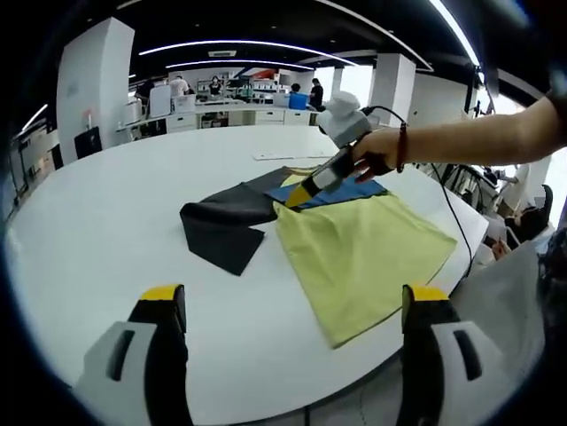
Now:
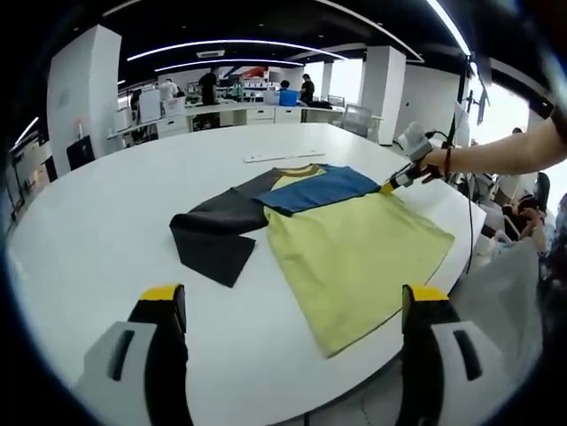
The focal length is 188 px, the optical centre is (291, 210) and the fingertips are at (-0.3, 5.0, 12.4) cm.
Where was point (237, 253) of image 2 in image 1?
[246, 244]
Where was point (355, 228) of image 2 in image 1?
[362, 226]
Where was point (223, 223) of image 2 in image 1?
[233, 214]
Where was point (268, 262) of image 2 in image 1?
[277, 253]
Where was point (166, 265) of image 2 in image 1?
[173, 253]
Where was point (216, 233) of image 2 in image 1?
[226, 224]
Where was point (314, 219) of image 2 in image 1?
[323, 216]
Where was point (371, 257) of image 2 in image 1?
[376, 254]
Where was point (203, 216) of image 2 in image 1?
[213, 206]
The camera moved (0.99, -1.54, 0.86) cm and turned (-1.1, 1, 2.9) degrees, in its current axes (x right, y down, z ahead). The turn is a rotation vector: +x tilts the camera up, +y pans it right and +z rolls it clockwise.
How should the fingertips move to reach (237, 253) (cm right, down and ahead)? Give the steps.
In image 1: (246, 244)
Lens distortion: too large to triangulate
Depth ≈ 26.4 cm
Right of the camera ≈ -8.0 cm
Down from the camera ≈ 6.5 cm
From the fingertips = (right, down, depth) - fingertips = (-8.0, 6.5, 26.4) - (-0.3, 5.0, 12.4) = (-7.7, 1.5, 14.0) cm
Between the fingers? no
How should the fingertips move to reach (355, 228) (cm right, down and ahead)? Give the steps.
In image 1: (362, 226)
Lens distortion: small
With the camera's turn undone = (362, 226) rotated by (1.1, -1, -2.9) degrees = (359, 219)
Shift in y = 219 - 228 = -9 px, too small to triangulate
Depth ≈ 32.9 cm
Right of the camera ≈ 11.7 cm
Down from the camera ≈ 3.4 cm
From the fingertips = (right, down, depth) - fingertips = (11.7, 3.4, 32.9) - (-0.3, 5.0, 12.4) = (12.0, -1.6, 20.5) cm
Between the fingers? no
